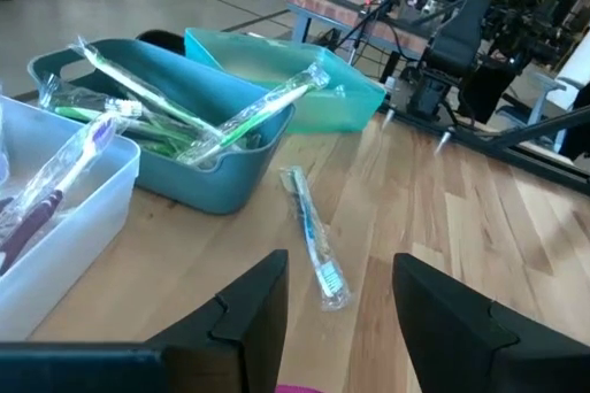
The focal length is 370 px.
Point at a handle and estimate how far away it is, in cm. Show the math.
Position in the image: (38, 217)
Endpoints: (4, 257), (59, 190)
Size in pixels = √((59 - 4)² + (257 - 190)²) = 87 px
Physical size ≈ 4.9 cm
Depth = focal length · physical size / size in pixels = 370 · 4.9 / 87 = 20.8 cm
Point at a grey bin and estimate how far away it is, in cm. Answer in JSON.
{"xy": [212, 93], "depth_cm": 40.1}
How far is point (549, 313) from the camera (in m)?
0.370
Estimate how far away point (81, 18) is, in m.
2.995
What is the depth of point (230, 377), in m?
0.053
